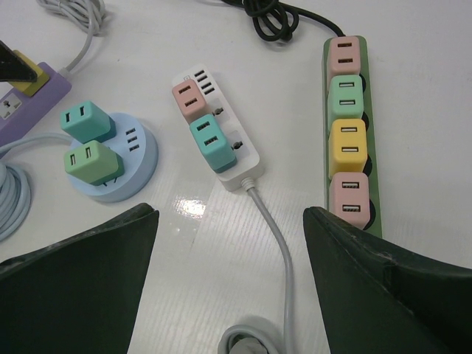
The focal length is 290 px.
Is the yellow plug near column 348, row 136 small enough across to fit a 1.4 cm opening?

no

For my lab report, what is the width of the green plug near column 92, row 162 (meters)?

0.050 m

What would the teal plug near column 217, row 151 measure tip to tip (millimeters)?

56 mm

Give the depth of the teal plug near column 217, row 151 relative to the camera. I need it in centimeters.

25.7 cm

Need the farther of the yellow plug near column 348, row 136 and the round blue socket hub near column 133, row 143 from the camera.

the round blue socket hub

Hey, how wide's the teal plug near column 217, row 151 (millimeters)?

25 mm

